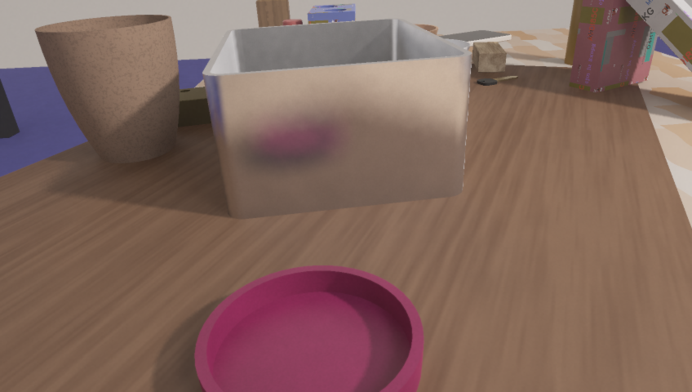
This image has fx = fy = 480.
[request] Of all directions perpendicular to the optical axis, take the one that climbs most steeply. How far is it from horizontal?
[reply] 63 degrees
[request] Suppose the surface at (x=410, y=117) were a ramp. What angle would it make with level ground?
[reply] 90 degrees
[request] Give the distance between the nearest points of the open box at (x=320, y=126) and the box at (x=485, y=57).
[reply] 177 mm
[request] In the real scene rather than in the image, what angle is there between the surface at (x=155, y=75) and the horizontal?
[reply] 84 degrees
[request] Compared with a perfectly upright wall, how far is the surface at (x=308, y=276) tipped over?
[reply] 1 degree
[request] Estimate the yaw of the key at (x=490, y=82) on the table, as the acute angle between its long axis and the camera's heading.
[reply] 69 degrees
